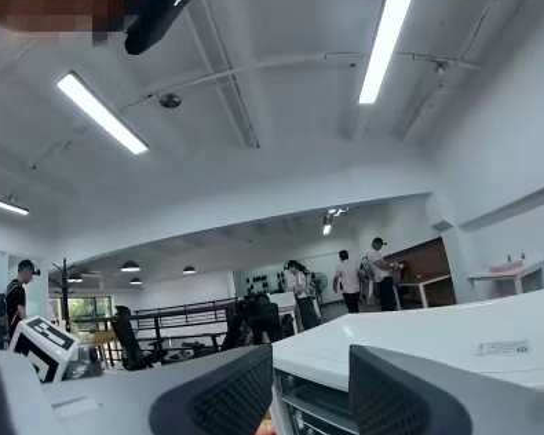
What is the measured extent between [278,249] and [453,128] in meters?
4.029

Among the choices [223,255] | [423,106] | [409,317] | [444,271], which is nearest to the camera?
[409,317]

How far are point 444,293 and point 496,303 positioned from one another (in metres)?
4.105

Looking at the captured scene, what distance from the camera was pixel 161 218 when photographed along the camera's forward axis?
3305 millimetres

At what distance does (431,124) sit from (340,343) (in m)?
3.777

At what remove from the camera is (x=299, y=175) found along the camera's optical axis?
3124mm

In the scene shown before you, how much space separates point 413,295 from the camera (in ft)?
13.144

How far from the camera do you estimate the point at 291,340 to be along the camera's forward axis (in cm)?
32.6

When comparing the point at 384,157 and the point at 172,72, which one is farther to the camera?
the point at 384,157

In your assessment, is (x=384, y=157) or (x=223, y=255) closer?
(x=384, y=157)

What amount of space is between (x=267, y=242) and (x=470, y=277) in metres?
3.931

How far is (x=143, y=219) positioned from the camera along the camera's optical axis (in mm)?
3365

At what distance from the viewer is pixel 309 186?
9.987ft

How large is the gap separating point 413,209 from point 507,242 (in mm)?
2087

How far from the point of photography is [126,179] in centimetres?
369.3

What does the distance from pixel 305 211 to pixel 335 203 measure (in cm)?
45.7

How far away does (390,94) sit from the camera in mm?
2389

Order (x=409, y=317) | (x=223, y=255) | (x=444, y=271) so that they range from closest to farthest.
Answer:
(x=409, y=317) < (x=444, y=271) < (x=223, y=255)

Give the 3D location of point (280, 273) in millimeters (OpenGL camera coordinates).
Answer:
(164, -1250, -4574)

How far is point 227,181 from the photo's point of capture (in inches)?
129.31

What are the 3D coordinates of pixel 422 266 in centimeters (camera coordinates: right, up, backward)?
(309.4, -96.9, -351.3)

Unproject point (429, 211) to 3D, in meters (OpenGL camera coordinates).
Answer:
(2.549, 0.169, -2.817)

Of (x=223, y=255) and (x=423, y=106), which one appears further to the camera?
(x=223, y=255)
